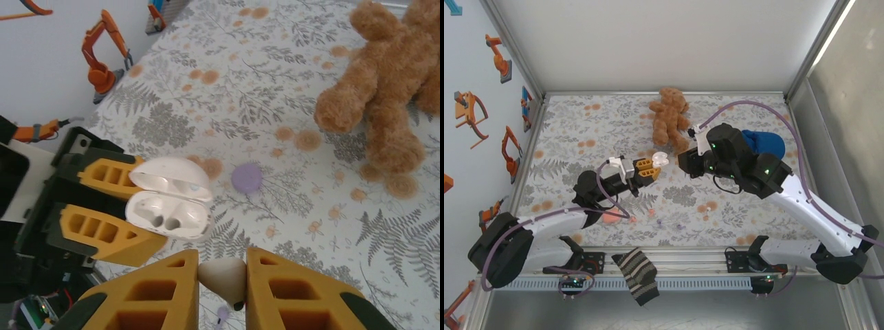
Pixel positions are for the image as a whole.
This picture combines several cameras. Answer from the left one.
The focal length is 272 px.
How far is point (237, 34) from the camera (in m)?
0.617
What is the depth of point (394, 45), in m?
0.370
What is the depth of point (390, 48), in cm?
36.9
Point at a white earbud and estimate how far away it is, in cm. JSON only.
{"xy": [225, 274], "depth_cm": 8.4}
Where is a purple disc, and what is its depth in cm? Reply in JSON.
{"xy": [246, 177], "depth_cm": 43.3}
